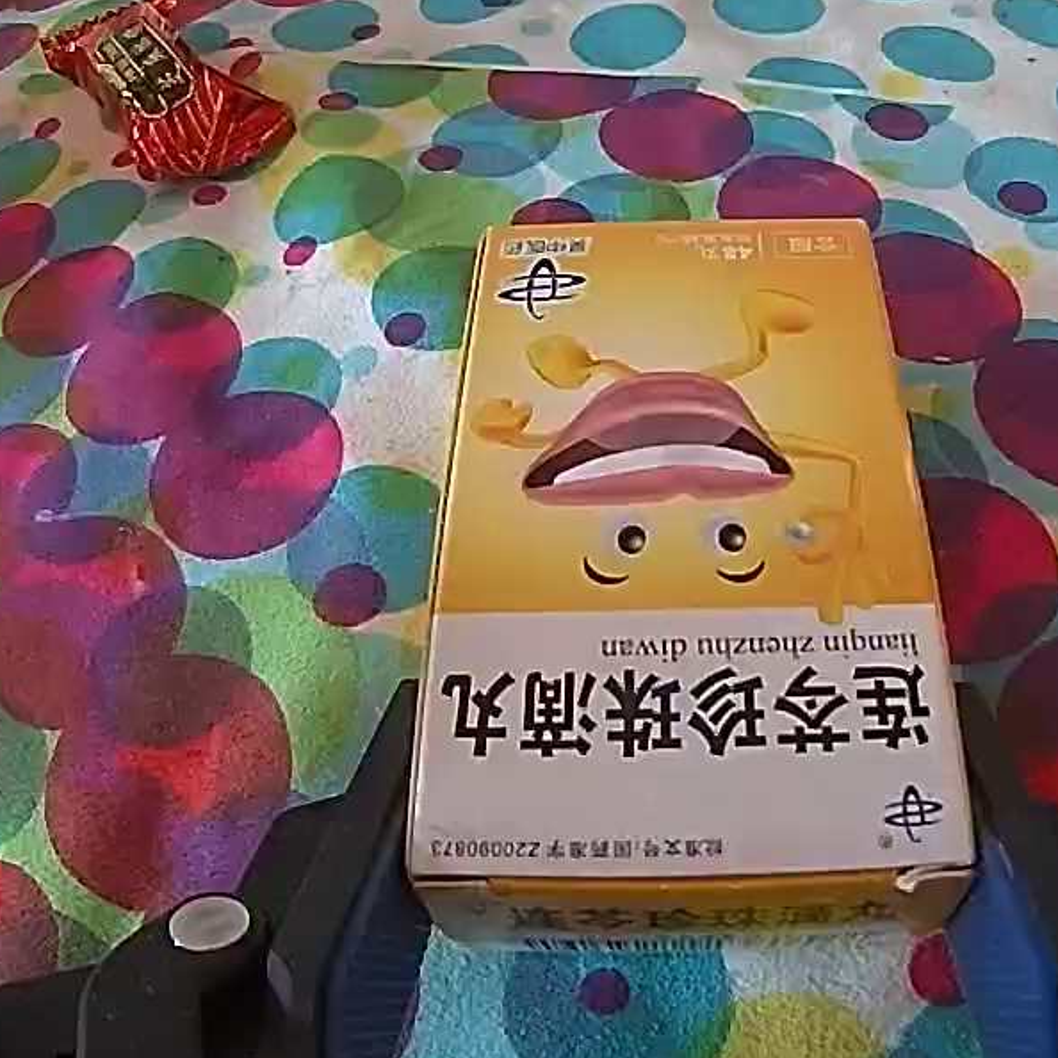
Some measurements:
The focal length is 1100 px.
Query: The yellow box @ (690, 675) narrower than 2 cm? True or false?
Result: false
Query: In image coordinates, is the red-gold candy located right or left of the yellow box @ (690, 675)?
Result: left
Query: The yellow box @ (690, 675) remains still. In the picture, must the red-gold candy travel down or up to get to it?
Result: down
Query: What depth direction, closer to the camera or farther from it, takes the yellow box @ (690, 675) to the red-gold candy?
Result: farther
